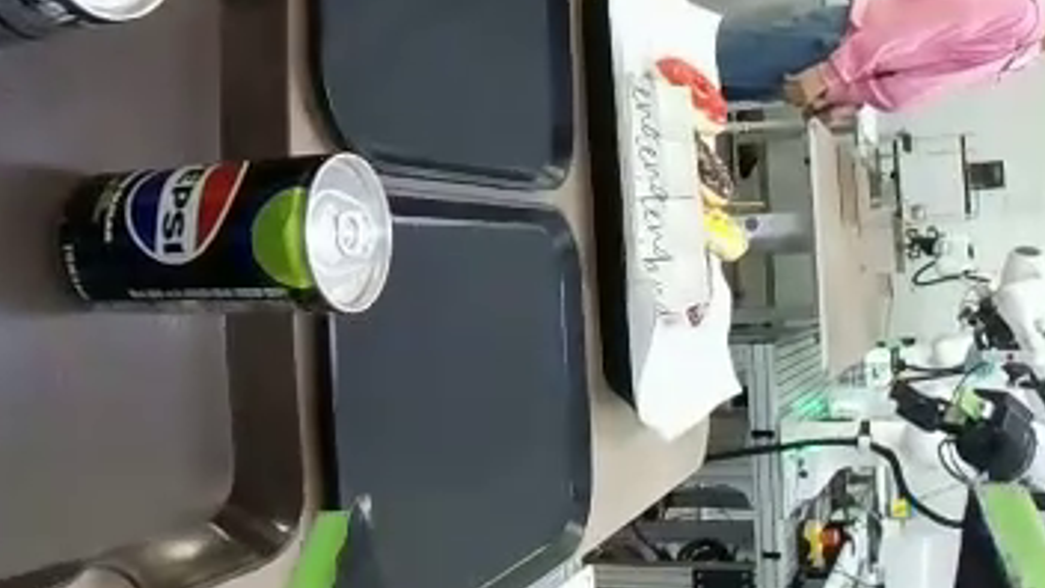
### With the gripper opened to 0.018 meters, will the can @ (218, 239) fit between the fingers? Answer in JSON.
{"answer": false}

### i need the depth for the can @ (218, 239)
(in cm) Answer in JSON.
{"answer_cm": 32.0}

